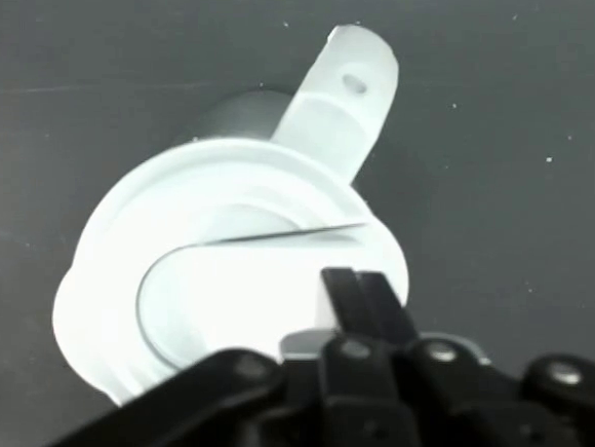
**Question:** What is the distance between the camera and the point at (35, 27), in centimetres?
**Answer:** roughly 41.0 centimetres

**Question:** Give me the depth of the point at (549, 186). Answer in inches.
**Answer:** roughly 17.0 inches

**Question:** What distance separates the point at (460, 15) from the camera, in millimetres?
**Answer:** roughly 412 millimetres

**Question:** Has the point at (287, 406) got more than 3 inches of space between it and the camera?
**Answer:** yes

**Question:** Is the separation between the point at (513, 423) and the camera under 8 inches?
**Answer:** yes

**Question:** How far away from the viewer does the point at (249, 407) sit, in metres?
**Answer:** roughly 0.114 metres

